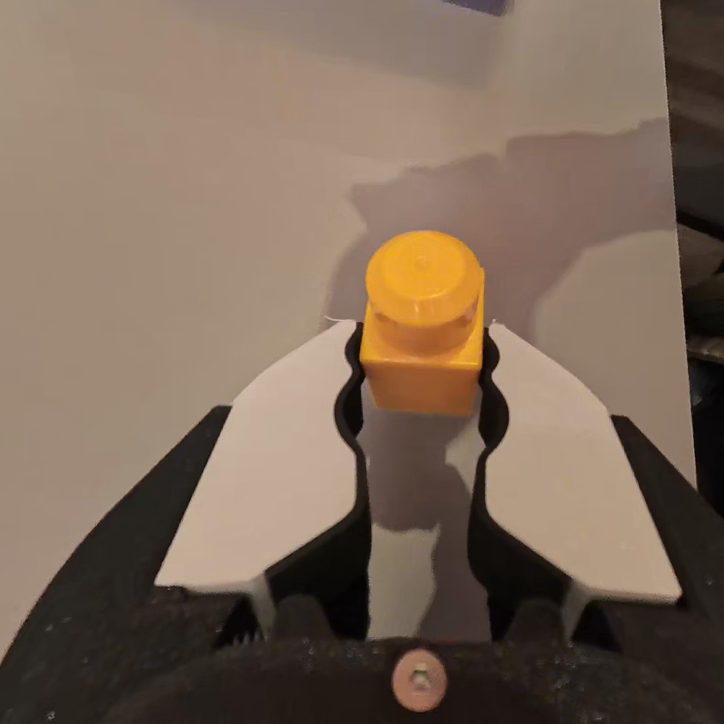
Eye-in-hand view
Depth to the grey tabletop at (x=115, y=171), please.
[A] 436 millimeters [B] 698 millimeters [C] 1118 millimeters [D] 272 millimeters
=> D
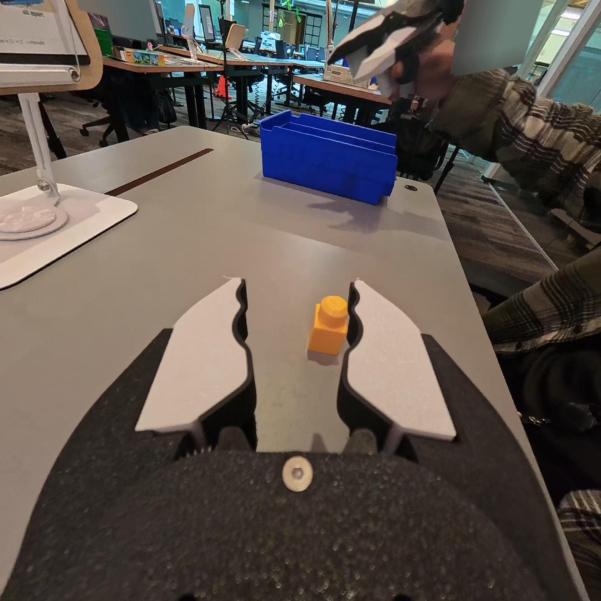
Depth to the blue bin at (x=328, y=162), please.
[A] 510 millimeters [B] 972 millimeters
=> A
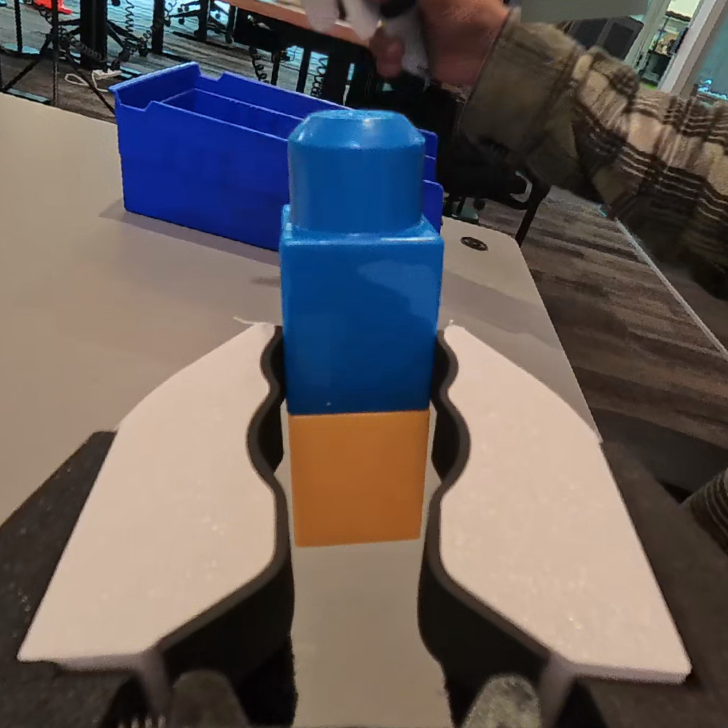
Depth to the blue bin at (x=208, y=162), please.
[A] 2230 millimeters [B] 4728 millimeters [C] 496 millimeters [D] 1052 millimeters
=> C
